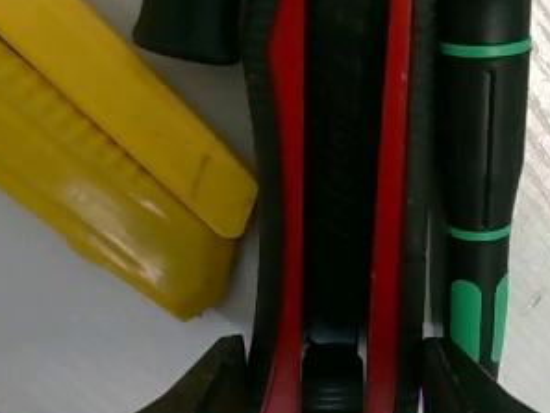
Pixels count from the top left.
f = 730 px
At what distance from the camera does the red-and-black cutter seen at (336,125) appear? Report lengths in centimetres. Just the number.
12.3
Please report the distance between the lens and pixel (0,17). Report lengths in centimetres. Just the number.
13.1
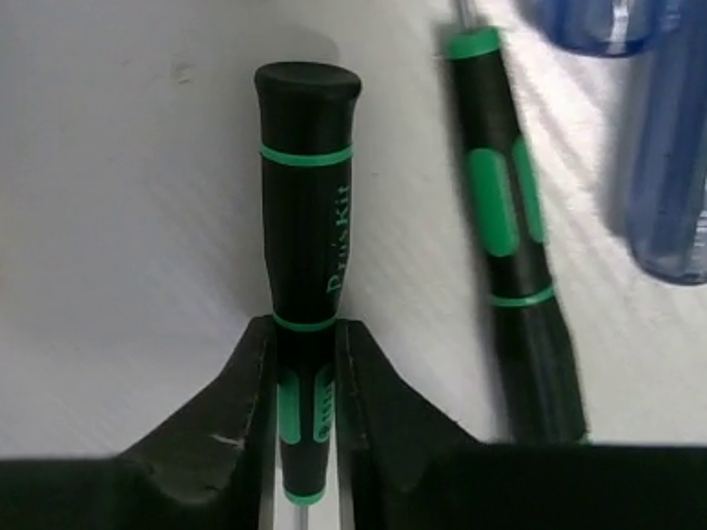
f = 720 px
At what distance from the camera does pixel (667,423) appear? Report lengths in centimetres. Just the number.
16.4
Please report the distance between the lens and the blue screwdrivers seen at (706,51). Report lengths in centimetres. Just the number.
11.5
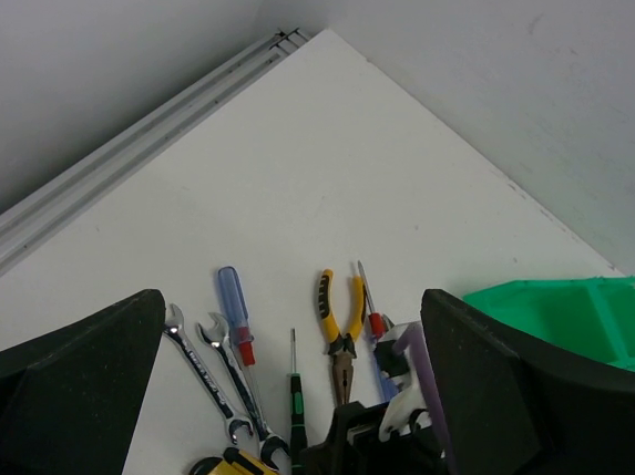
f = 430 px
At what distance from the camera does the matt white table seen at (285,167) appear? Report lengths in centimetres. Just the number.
55.9
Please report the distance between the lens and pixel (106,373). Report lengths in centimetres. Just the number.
10.6
